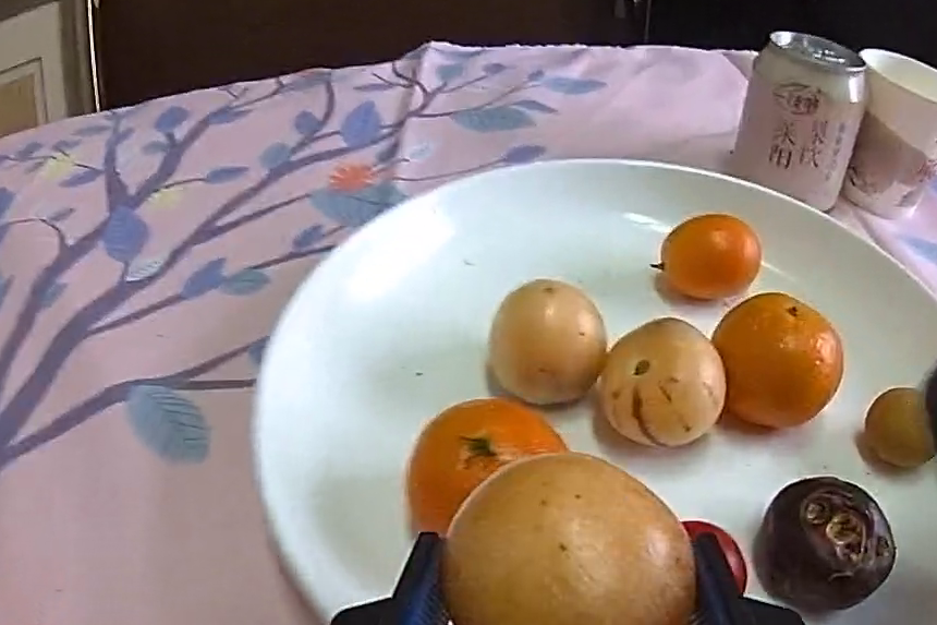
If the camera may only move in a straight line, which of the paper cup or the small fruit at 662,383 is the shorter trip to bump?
the small fruit
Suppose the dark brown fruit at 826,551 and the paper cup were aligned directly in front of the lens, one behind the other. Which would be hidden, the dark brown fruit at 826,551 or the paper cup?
the paper cup
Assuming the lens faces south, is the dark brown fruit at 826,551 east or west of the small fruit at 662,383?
west
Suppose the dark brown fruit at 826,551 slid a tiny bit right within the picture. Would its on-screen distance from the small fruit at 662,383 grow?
yes
